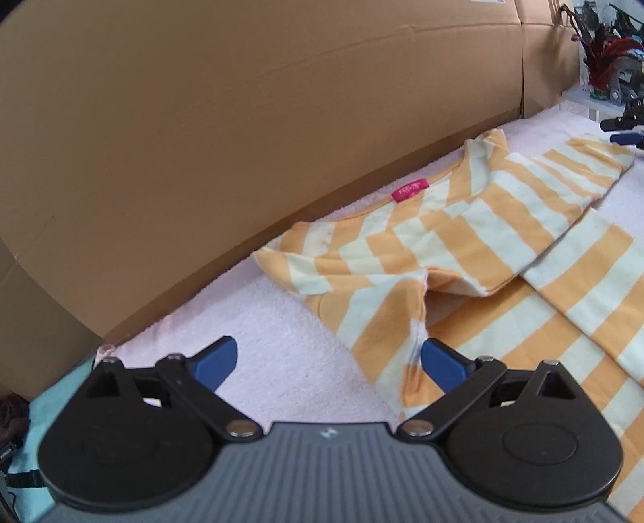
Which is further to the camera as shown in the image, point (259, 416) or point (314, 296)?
point (314, 296)

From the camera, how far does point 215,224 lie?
0.877ft

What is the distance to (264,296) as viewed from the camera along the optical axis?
261mm

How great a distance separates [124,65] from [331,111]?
0.189m

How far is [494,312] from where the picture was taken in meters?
0.175

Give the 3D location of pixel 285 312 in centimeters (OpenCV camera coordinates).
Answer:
(-3.7, 3.8, 24.2)

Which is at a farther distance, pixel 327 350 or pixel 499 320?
pixel 327 350

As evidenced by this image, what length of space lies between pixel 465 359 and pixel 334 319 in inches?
4.25

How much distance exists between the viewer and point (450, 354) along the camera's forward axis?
0.395 feet

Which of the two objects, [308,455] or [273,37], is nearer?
[308,455]

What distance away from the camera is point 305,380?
19.4 cm

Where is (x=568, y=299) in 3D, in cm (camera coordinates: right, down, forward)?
(15.9, 2.2, 15.3)

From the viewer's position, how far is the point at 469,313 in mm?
183

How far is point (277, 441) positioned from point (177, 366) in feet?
0.191

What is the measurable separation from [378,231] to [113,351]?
33.0 cm

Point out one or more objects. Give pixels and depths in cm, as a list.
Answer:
- striped shirt (463,258): 21.3 cm
- cardboard boxes (242,121): 22.2 cm
- pink terry towel (282,346): 22.1 cm

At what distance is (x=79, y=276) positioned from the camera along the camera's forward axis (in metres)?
0.217

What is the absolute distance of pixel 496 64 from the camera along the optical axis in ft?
0.922
